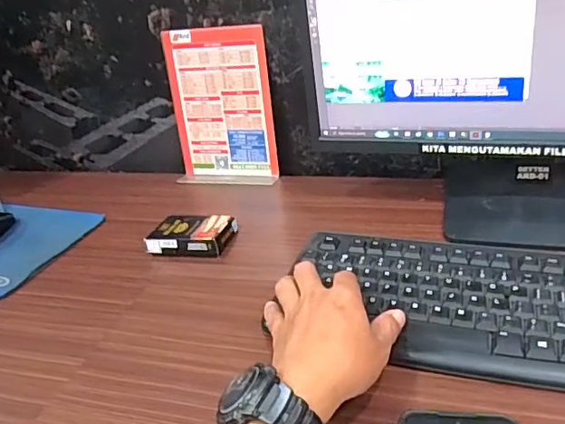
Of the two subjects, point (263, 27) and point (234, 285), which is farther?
point (263, 27)

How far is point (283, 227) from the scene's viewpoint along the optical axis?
632 mm

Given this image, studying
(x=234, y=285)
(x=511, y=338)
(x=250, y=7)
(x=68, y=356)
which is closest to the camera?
(x=511, y=338)

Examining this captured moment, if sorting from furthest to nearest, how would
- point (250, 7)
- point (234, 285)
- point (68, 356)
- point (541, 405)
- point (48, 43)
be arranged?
point (48, 43), point (250, 7), point (234, 285), point (68, 356), point (541, 405)

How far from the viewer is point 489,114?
528mm

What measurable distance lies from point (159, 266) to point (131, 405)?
0.193 metres

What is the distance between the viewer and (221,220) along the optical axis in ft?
2.042

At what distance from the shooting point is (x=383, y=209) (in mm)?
634

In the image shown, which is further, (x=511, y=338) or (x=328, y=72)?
(x=328, y=72)

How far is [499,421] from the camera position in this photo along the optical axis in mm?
339

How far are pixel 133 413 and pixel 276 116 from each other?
0.444m

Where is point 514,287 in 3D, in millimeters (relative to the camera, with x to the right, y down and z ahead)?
(204, 67, 444)

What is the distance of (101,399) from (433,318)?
0.280 meters

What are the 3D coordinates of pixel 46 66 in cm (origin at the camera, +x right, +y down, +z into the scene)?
(-36.8, -22.8, 82.3)

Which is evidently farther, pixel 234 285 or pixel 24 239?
pixel 24 239

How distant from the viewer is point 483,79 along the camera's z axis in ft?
1.681

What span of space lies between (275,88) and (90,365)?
42.2 centimetres

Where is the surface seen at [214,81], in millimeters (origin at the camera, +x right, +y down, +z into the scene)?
(-96, -183, 727)

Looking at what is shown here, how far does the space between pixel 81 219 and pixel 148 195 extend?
98 millimetres

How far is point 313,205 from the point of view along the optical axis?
0.673 metres

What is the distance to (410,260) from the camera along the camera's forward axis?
497mm

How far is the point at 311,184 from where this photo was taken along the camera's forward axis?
0.726 m

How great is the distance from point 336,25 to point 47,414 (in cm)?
44.6
